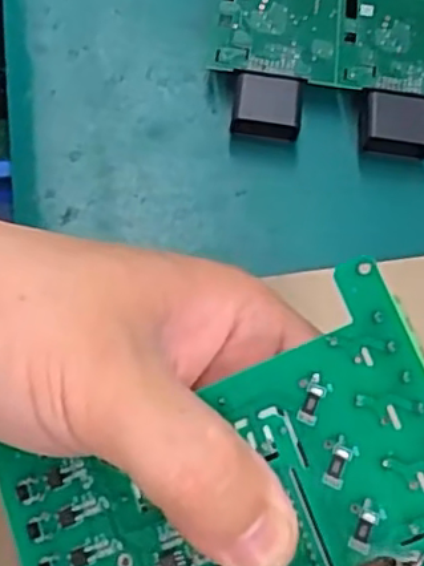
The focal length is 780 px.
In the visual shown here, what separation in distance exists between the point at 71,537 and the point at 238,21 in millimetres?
244

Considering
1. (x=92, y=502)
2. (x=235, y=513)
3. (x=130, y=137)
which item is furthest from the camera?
(x=130, y=137)

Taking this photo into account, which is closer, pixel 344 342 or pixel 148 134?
pixel 344 342

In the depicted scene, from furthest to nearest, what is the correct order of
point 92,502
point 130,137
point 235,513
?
point 130,137 → point 92,502 → point 235,513

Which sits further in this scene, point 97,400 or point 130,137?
point 130,137

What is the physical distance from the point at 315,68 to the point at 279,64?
0.057 ft

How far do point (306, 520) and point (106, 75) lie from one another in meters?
0.242

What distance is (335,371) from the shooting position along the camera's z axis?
0.636 feet

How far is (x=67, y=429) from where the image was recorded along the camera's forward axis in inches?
7.40

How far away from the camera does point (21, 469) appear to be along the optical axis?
0.724ft

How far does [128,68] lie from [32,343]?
0.215m

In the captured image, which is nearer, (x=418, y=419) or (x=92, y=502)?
(x=418, y=419)

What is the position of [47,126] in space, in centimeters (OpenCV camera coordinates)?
(-7.6, -7.2, 35.3)

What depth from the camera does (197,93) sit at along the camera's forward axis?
363 millimetres

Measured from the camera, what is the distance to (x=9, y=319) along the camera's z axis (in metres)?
0.190

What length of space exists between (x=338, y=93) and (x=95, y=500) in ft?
0.731

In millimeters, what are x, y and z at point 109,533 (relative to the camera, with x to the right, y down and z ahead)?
(-26, 64, 211)

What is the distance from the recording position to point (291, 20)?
0.362m

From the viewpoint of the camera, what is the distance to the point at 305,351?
196 mm

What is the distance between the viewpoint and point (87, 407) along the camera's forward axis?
0.185 meters

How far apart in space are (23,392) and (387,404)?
0.281 feet

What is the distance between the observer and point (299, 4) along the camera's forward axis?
0.365 m

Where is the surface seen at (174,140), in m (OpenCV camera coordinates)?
(-0.017, -0.066, 0.355)
